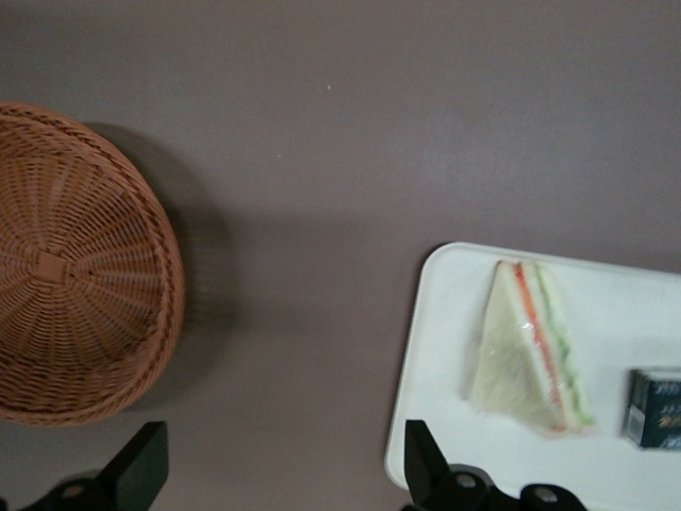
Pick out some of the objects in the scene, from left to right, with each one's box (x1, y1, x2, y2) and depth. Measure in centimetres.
brown wicker basket: [0, 102, 184, 426], 40.3 cm
white tray: [385, 243, 681, 511], 39.4 cm
wrapped sandwich: [471, 261, 594, 432], 39.9 cm
dark small box: [625, 367, 681, 449], 38.3 cm

